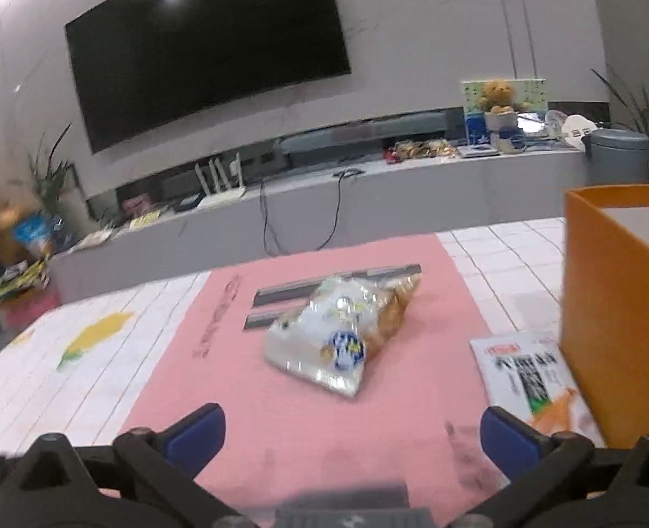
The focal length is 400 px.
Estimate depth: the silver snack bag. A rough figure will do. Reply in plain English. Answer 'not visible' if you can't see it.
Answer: Roughly 0.3 m.
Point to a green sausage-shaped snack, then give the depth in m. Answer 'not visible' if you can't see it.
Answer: not visible
